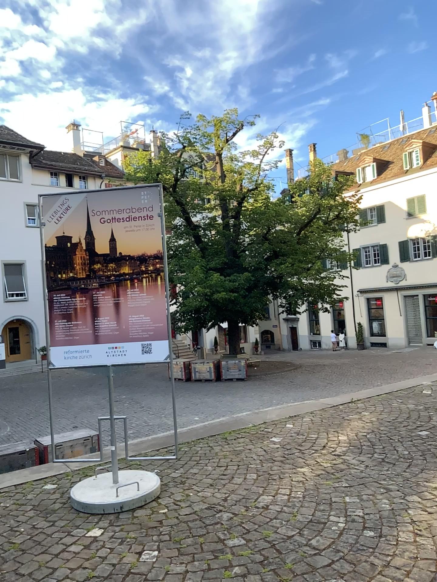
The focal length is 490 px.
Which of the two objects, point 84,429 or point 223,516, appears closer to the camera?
point 223,516

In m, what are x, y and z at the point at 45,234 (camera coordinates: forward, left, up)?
(3.60, 1.27, 0.37)

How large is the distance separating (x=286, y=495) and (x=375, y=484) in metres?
0.65

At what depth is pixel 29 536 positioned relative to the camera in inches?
116

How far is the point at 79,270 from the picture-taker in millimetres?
3621

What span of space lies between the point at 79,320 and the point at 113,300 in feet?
0.98

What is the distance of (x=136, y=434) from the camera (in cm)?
469

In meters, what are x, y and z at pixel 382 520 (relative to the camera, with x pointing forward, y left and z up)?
(2.88, -0.98, -1.40)

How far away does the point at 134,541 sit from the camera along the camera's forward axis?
281 cm

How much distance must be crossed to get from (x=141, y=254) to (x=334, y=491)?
2.15 metres

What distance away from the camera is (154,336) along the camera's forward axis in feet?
11.7

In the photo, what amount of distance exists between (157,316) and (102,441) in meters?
1.72

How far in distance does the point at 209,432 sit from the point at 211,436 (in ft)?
0.20

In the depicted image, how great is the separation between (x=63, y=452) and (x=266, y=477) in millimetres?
1902

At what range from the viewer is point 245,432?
4848mm

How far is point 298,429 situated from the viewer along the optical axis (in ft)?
15.9

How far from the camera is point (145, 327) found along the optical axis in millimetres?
3598

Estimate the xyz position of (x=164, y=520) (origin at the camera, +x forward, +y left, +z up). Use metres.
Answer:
(3.05, 0.34, -1.48)

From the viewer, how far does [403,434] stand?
179 inches
